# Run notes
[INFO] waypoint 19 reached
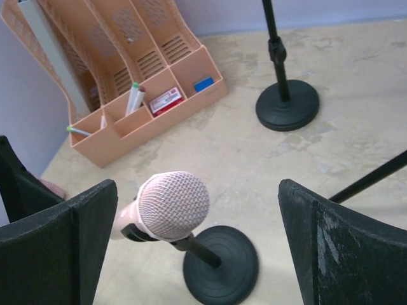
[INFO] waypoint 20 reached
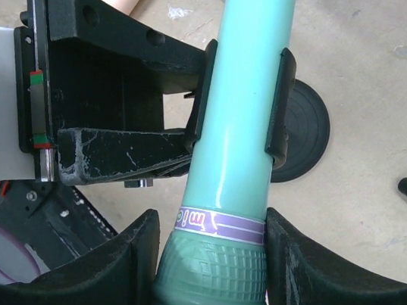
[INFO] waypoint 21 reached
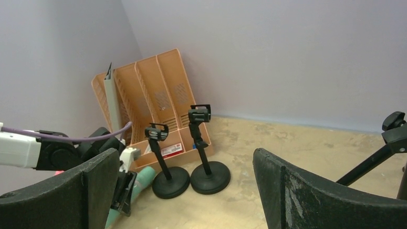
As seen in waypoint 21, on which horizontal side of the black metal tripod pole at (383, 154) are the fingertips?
Left

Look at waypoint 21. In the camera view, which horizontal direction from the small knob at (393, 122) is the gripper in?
Left

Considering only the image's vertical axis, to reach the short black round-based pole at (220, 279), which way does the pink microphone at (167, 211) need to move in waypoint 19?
Down

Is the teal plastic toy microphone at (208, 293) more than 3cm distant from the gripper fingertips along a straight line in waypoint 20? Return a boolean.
True

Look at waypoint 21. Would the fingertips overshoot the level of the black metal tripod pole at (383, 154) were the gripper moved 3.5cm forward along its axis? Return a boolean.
False

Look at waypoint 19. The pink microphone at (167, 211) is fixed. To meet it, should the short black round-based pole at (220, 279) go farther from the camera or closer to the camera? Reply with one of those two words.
Closer

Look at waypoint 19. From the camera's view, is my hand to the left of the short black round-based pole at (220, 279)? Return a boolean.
True

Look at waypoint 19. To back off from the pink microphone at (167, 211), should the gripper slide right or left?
Right

